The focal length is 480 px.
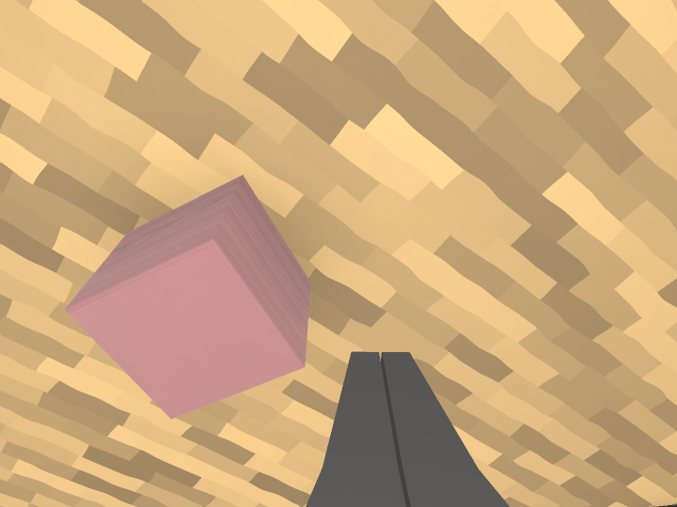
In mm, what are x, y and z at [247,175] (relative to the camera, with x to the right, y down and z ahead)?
(-32, -28, 167)

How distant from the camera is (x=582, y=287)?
19.3 centimetres

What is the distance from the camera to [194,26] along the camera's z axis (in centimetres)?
14.4

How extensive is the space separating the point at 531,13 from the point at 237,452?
0.225 meters

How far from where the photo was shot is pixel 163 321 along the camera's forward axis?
0.136 meters

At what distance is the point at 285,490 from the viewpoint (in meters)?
0.255

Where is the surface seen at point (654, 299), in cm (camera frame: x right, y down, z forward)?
(13.0, 1.9, 19.6)

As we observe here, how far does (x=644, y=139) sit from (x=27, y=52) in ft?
0.663

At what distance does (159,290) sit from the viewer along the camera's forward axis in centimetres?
13.1

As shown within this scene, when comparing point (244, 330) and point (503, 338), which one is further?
point (503, 338)

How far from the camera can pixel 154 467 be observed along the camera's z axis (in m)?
0.244

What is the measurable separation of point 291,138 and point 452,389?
0.136 meters

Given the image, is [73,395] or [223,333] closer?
[223,333]

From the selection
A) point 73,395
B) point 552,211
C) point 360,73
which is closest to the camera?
point 360,73

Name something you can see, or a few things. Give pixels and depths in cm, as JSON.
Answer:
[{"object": "block", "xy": [200, 301], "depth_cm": 13.3}]

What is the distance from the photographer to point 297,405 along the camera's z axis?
223 millimetres

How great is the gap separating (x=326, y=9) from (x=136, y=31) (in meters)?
0.058

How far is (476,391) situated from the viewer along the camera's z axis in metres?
0.220
